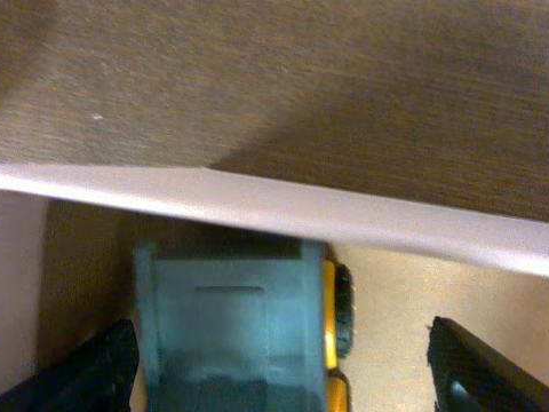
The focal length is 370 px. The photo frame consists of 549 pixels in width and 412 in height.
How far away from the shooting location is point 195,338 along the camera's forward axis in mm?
88

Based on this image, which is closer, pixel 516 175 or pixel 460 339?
pixel 460 339

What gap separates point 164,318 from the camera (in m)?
0.088

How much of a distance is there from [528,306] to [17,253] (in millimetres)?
165

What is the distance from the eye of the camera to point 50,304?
0.075 m

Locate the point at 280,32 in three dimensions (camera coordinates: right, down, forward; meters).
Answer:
(0.003, -0.069, 0.147)

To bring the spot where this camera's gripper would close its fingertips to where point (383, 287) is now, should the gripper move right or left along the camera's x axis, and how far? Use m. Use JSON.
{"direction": "right", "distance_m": 0.044}

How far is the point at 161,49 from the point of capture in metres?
0.154

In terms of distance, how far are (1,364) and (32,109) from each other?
136 mm

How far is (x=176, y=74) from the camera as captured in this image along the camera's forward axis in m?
0.154

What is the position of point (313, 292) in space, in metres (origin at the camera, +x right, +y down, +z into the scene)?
(0.009, 0.020, 0.086)

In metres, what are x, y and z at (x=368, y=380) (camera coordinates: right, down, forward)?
(0.039, 0.072, 0.152)

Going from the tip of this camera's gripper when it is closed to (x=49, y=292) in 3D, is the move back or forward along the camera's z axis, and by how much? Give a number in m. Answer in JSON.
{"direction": "back", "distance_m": 0.020}

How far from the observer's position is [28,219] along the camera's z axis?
0.069 meters

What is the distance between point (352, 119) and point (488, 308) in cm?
9.1

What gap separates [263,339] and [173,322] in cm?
2.2

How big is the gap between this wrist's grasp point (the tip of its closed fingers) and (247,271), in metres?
0.022

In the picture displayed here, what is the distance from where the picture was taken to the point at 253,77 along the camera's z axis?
15.0 centimetres

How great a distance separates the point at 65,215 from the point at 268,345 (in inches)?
2.12

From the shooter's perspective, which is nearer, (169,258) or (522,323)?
(169,258)

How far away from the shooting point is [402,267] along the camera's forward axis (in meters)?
0.146

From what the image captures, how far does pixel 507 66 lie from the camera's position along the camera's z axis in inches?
5.40

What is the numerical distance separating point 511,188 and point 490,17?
0.064 metres

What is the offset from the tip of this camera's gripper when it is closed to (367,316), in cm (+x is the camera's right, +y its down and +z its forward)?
(3.8, 1.0, 5.5)
